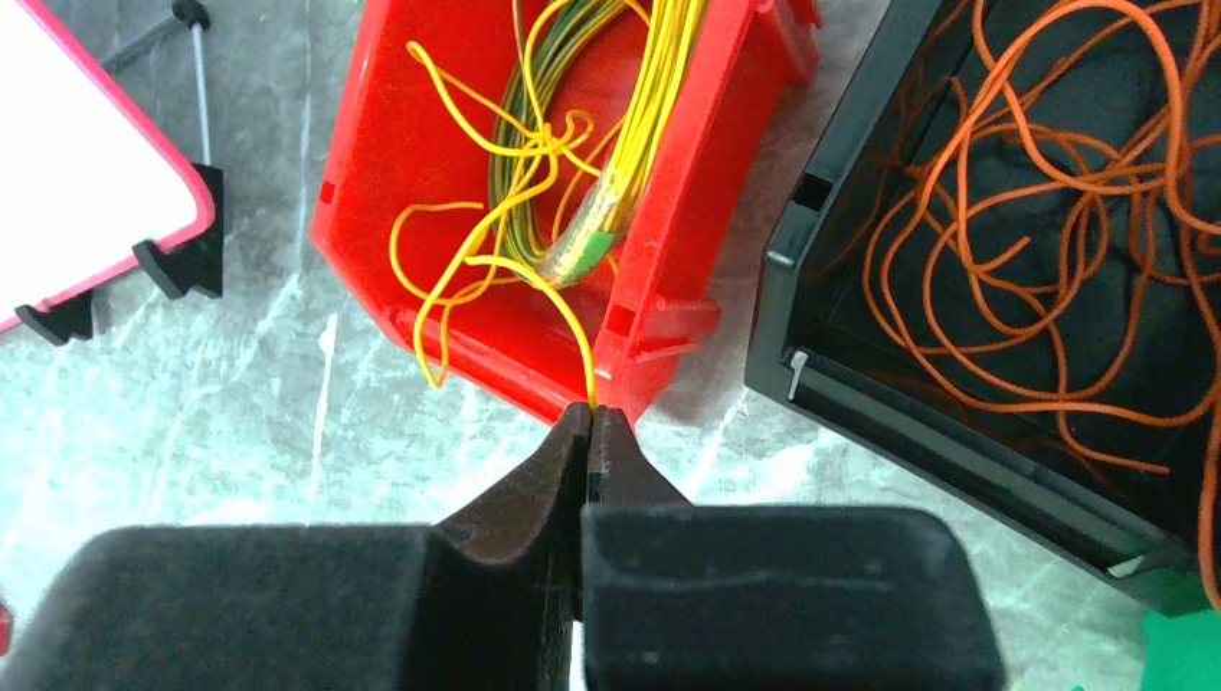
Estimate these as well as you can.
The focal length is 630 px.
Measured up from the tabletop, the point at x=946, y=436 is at 4.4 cm.
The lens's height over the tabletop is 22.1 cm.
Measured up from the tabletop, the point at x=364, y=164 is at 7.2 cm.
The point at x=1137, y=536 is 4.4 cm above the tabletop.
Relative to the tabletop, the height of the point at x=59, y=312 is 2.3 cm.
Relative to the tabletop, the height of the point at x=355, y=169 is 7.4 cm.
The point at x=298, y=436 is 0.0 cm above the tabletop.
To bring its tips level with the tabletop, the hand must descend 9.0 cm.
